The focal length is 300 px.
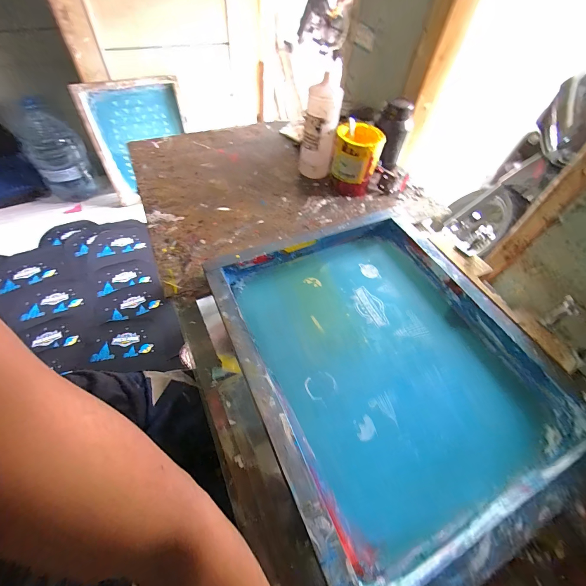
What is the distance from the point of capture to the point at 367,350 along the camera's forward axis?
50.8cm

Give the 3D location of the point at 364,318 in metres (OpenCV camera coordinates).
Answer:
(0.133, 0.047, 0.547)

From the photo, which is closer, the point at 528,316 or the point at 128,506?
the point at 128,506

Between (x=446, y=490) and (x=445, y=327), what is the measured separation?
272 millimetres

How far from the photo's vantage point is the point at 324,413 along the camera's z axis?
1.449 ft

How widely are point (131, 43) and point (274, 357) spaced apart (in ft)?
5.182

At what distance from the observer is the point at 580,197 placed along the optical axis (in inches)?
20.87

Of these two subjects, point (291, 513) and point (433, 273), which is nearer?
point (291, 513)

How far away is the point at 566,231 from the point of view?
565mm

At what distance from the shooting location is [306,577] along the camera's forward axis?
0.333 metres

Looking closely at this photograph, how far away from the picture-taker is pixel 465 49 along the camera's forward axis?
3.505 feet

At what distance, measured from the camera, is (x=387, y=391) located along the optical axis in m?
0.465

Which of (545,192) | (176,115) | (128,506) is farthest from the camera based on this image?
(176,115)

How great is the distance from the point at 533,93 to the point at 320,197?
3.485ft

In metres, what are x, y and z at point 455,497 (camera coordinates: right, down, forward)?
(0.211, 0.267, 0.384)

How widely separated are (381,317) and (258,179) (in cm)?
49.3

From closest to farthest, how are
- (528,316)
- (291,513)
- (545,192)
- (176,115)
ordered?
1. (291,513)
2. (528,316)
3. (545,192)
4. (176,115)

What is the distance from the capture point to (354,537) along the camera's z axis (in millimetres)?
355

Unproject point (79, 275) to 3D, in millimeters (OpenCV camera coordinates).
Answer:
(-947, -76, 1310)

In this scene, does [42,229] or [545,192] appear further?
[42,229]

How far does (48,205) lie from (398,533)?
6.505 feet

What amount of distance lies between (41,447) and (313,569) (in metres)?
0.342

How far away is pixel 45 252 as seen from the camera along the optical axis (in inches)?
54.10
